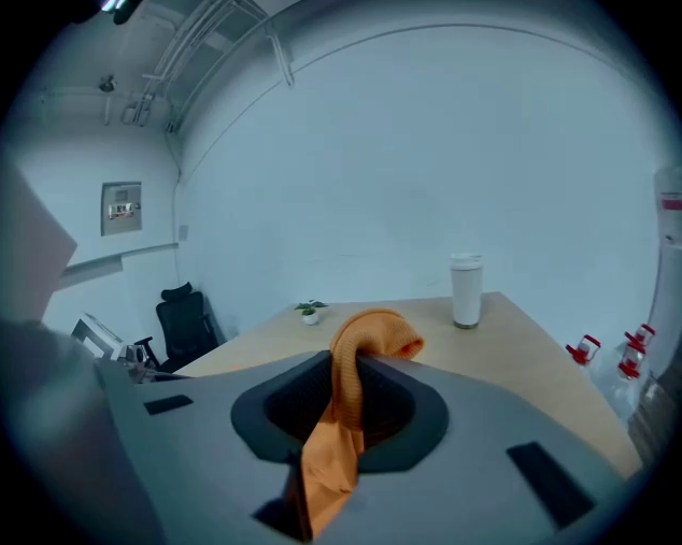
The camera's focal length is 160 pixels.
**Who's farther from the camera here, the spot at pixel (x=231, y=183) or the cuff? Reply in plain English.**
Of the pair the spot at pixel (x=231, y=183) and the cuff, the one farther out is the spot at pixel (x=231, y=183).

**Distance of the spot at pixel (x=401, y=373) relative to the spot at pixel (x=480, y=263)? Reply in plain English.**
A straight line from the spot at pixel (x=480, y=263) to the spot at pixel (x=401, y=373) would be 39.1cm long.

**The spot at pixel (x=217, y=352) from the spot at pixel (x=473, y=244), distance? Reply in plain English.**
From the spot at pixel (x=217, y=352) to the spot at pixel (x=473, y=244) it is 100.8cm.

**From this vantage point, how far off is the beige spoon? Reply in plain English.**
I don't see any beige spoon in this image.

